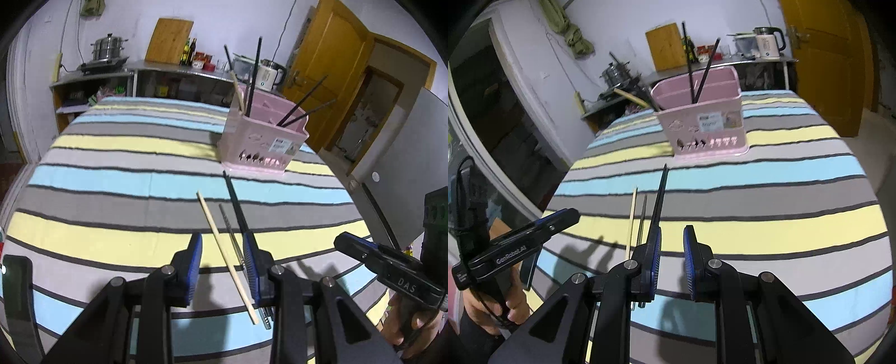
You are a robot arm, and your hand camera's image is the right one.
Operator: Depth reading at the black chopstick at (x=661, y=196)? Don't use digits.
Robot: two hundred seventy-eight millimetres
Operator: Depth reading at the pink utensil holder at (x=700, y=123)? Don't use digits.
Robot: two hundred sixty-one millimetres
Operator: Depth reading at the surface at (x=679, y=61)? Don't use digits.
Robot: one thousand two hundred millimetres
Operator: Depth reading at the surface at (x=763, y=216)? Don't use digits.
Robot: one hundred ninety-two millimetres
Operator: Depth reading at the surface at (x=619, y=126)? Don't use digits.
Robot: six hundred twenty-three millimetres
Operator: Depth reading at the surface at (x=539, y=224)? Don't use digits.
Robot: one hundred twenty-seven millimetres
